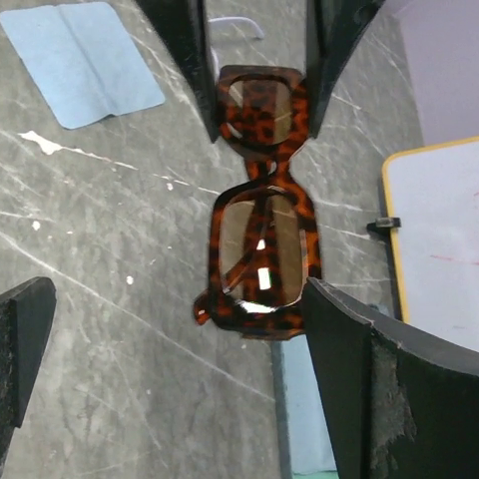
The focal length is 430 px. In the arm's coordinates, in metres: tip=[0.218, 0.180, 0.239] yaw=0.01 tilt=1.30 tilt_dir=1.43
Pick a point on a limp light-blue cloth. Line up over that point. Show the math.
Limp light-blue cloth: at (70, 39)
Going straight down, the gripper lands at: (49, 360)
Gap right in the picture ≈ -0.021 m, ignoring height (the point only appears right of the landing spot because of the viewpoint)
Gap up in the picture ≈ 0.326 m
Picture right, in the arm's axes = (cos(yaw), sin(yaw)) = (cos(0.01), sin(0.01)) = (1.000, 0.010)
Picture up, in the arm's axes = (-sin(yaw), cos(yaw)) = (-0.010, 1.000)
Move = gap right * picture right + gap up * picture up = -0.021 * (1.000, 0.010) + 0.326 * (-0.010, 1.000) = (-0.024, 0.326) m
Goal = tip + move = (0.218, 0.180) + (-0.024, 0.326) = (0.194, 0.506) m
Length of the move = sqrt((-0.024)^2 + 0.326^2) = 0.327 m
Lined up to begin with (within 0.02 m)? 0.327 >= 0.02, so no
